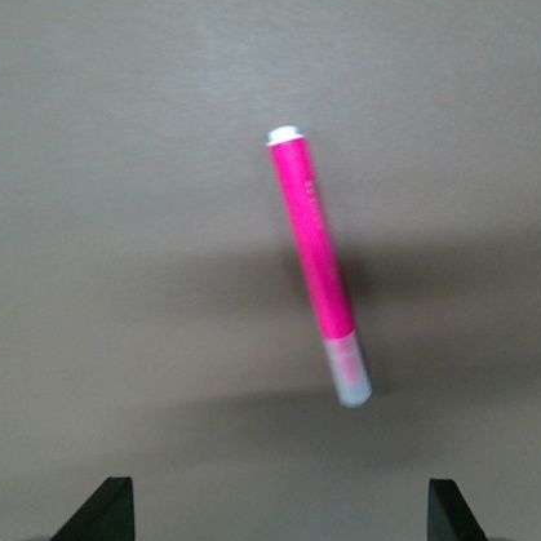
Query: Would the pink marker at (288, 146) remain out ahead of the end effector after it moves 0.1 meters forward? Answer in JSON.
Result: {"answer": false}
Query: vertical offset of the pink marker at (288, 146) from the tool axis in the tool frame? Use m. Answer in JSON. Use signs: + is down.
Result: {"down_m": -0.123}
